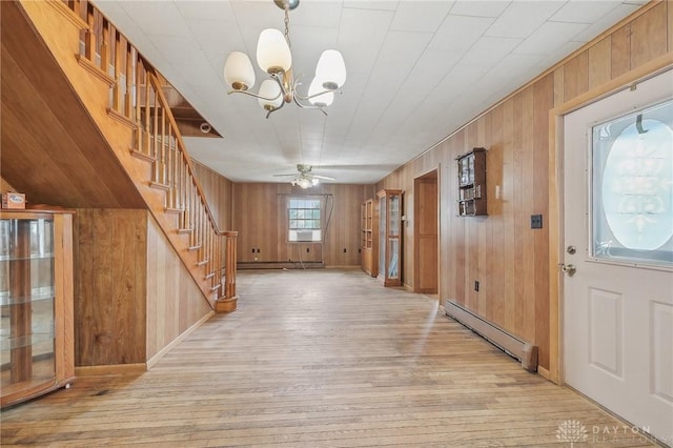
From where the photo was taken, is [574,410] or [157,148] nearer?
[574,410]

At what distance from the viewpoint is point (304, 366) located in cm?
243

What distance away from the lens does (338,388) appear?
2.11 m

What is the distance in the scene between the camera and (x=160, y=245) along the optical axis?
99.8 inches

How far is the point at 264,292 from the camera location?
514 cm

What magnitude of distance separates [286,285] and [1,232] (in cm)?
427

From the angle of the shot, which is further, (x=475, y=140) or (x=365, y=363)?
(x=475, y=140)

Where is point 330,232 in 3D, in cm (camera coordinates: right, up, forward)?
(-17, -26, 841)

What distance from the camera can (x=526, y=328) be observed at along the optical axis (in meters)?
2.49

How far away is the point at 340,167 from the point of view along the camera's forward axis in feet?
19.6

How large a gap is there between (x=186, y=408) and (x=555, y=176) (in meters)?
3.06

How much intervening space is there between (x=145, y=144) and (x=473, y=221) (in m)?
3.35

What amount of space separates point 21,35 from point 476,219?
12.0 feet

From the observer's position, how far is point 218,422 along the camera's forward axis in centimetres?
175

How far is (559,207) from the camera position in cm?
214

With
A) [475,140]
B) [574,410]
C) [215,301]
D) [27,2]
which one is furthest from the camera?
[215,301]

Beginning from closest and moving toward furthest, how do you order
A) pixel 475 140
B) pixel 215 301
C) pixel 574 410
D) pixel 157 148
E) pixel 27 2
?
pixel 27 2 → pixel 574 410 → pixel 157 148 → pixel 475 140 → pixel 215 301

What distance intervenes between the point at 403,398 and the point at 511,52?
2.50m

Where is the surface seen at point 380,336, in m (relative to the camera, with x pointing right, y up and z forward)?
(0.47, -1.21, 3.11)

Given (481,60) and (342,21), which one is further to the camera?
(481,60)

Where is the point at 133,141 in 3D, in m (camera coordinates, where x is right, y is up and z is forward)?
(-1.49, 0.61, 2.12)

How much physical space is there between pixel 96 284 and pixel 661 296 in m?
3.74

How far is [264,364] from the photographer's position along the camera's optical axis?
8.11 feet
